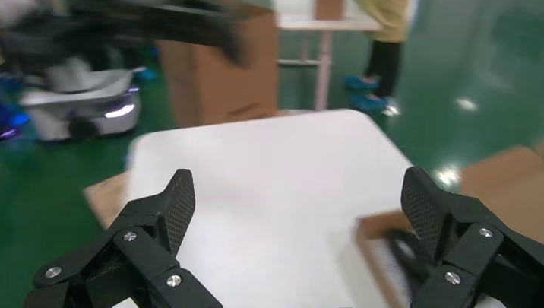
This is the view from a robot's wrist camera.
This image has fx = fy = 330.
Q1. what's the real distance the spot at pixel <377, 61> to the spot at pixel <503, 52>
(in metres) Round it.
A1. around 1.6 m

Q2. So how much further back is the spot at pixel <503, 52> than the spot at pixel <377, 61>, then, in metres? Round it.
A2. around 0.7 m

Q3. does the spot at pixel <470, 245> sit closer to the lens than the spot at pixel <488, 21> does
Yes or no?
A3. yes

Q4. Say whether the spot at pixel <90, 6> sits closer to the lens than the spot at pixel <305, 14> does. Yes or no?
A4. yes

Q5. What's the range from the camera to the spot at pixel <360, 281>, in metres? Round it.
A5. around 0.5 m

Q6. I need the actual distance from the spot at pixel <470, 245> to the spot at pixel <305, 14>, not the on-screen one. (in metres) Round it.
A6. around 2.0 m

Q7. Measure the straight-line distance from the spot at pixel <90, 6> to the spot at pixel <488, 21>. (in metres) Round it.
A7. around 4.2 m

